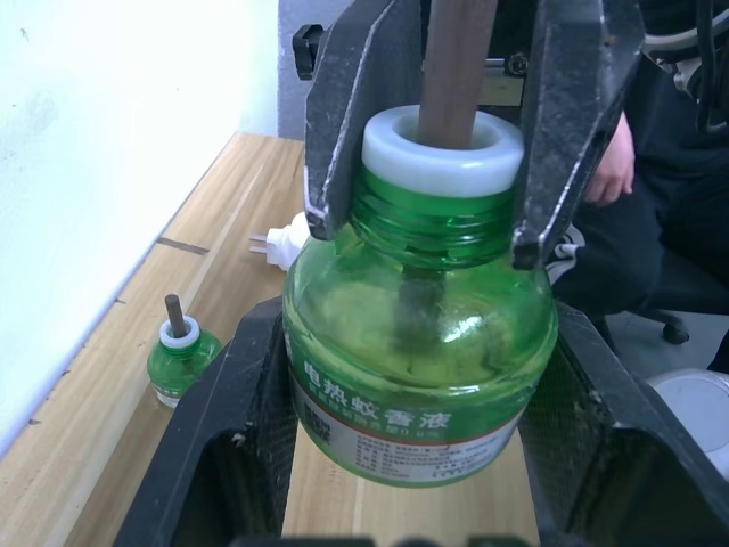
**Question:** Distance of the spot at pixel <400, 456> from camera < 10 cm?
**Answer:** Yes.

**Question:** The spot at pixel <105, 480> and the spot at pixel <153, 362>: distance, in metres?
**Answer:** I'd say 0.065 m.

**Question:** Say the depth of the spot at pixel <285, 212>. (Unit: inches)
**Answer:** Around 17.3 in.

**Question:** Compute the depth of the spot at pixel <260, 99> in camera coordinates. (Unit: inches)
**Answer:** It's 24.7 in away.

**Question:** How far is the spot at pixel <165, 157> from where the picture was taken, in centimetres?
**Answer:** Its depth is about 38.6 cm.

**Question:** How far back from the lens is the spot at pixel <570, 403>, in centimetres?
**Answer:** Estimated at 6.7 cm.

